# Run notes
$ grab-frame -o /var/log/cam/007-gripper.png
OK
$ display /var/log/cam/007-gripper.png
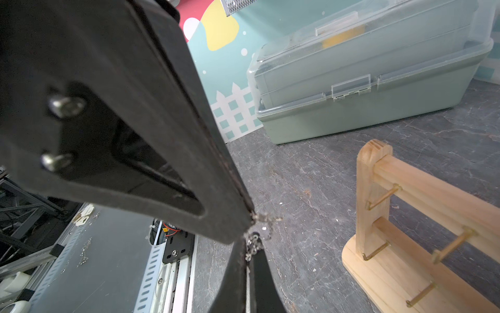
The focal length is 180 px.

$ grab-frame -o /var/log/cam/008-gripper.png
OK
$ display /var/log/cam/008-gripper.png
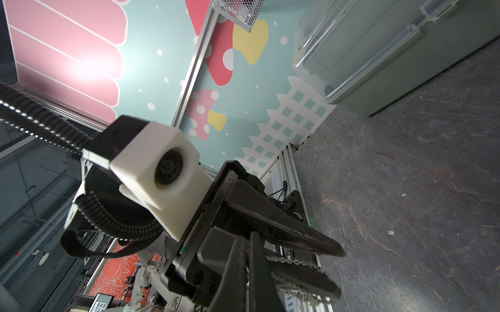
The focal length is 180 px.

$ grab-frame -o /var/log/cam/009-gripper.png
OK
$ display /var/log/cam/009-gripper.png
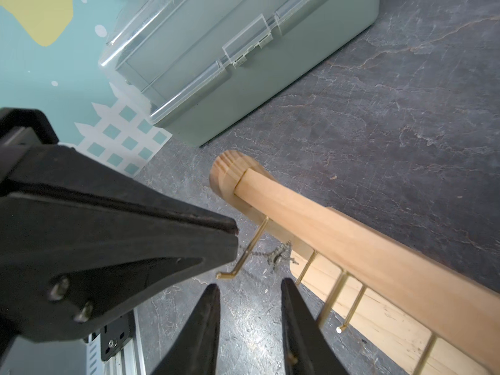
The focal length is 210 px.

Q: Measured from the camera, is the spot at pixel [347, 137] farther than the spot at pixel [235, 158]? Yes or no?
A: Yes.
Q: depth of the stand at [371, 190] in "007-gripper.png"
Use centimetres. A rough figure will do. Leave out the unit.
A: 16
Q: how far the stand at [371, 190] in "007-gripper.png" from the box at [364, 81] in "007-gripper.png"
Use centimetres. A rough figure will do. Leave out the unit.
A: 28
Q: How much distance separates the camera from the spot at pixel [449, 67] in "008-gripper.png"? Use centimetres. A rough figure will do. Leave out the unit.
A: 29
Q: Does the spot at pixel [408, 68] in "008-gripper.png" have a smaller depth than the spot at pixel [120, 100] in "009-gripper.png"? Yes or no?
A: Yes.
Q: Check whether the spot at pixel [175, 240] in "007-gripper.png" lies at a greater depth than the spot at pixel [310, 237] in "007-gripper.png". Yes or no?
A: Yes.
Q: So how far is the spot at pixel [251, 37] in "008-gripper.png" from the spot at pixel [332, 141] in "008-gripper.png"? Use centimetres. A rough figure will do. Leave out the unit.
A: 35
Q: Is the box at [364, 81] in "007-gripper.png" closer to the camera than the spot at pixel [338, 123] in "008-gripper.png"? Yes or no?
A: Yes.
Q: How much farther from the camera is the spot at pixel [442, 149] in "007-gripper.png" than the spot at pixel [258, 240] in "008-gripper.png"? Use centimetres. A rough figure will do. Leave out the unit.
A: 23
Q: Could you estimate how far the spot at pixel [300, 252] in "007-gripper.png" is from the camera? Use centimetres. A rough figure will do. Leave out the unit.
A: 29
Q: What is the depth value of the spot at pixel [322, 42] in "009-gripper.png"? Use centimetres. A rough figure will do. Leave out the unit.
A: 34
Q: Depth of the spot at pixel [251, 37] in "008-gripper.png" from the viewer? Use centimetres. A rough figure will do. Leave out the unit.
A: 50
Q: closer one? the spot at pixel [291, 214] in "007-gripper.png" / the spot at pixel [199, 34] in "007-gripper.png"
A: spot at pixel [291, 214] in "007-gripper.png"
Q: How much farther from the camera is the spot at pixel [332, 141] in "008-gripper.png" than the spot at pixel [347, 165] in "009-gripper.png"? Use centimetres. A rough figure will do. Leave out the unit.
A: 20
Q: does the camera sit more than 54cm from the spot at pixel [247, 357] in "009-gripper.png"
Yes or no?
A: No.
